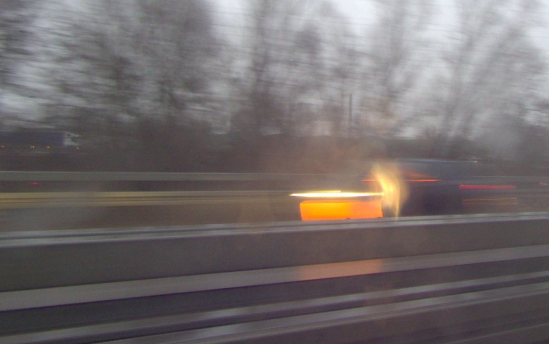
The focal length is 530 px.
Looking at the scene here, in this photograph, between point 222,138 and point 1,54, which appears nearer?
point 222,138

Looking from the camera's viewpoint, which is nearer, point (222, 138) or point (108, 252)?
point (108, 252)

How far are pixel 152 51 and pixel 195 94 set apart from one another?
193 centimetres

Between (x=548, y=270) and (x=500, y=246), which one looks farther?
(x=548, y=270)

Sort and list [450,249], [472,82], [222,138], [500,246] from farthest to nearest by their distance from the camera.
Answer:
[472,82] > [222,138] > [500,246] > [450,249]

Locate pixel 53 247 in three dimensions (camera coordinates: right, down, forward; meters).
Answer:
(-4.53, 1.49, 11.66)

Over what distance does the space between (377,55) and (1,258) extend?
86.6ft

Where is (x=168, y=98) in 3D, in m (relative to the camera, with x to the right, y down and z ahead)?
(-3.44, -2.34, 17.97)

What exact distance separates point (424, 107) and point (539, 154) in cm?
638

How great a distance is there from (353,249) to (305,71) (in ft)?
79.0

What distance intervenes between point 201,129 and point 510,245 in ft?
51.0

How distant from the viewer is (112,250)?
12.1 meters

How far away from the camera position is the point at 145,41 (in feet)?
61.1

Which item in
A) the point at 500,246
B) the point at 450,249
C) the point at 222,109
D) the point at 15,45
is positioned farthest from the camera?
the point at 15,45

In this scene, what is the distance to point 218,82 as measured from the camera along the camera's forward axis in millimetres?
19675

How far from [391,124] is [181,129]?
11.7 metres

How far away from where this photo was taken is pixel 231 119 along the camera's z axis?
63.8 ft

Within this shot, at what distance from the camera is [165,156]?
19745mm

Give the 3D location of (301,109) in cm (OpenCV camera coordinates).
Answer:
(140, -304, 2693)

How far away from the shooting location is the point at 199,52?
716 inches

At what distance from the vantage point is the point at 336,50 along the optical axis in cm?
3246

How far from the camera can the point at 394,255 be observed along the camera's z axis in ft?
9.98

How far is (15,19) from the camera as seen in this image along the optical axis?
24240 millimetres
